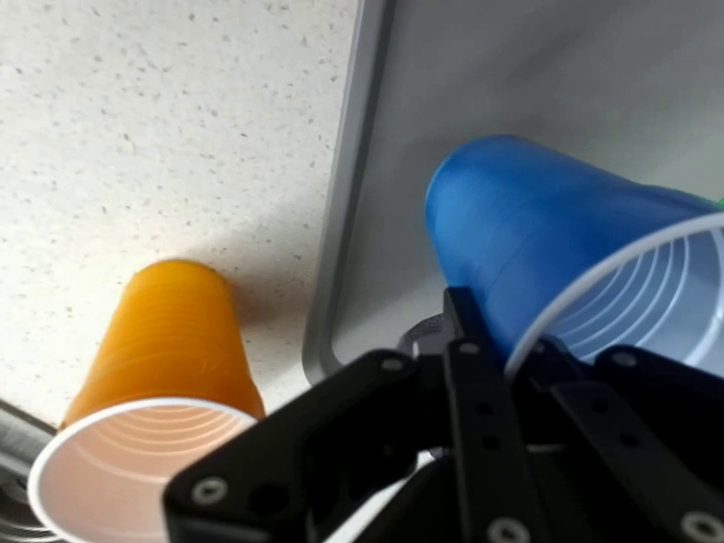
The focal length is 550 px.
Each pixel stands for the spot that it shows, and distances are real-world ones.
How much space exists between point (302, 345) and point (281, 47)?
0.180 meters

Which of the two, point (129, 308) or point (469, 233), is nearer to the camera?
point (469, 233)

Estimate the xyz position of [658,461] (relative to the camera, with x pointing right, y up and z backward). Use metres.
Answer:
(0.045, -0.029, -0.083)

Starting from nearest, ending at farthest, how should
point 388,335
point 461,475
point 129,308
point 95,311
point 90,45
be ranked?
1. point 461,475
2. point 90,45
3. point 129,308
4. point 95,311
5. point 388,335

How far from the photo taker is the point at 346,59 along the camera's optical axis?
0.258 metres

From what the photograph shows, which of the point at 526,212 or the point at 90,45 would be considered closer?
the point at 526,212

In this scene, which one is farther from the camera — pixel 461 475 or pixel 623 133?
pixel 623 133

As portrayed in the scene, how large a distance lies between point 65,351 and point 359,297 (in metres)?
0.169

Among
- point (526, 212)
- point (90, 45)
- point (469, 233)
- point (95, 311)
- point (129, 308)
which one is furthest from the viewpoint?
point (95, 311)

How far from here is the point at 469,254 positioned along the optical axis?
16.9 centimetres

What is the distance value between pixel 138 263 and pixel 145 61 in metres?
0.105

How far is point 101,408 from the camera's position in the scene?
0.617 ft

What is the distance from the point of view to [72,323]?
30.3 cm

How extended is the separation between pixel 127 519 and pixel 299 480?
0.190 metres

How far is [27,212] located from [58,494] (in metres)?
0.130

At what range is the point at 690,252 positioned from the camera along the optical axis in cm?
17.7

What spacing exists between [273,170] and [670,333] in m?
0.191

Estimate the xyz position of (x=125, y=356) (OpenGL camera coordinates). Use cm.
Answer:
(-9.3, -3.3, -21.8)

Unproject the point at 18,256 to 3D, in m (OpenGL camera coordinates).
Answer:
(-0.170, 0.007, -0.275)

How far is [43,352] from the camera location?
30.9 cm

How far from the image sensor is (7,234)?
0.267m

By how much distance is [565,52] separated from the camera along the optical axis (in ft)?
0.910

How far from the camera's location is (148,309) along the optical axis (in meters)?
0.251
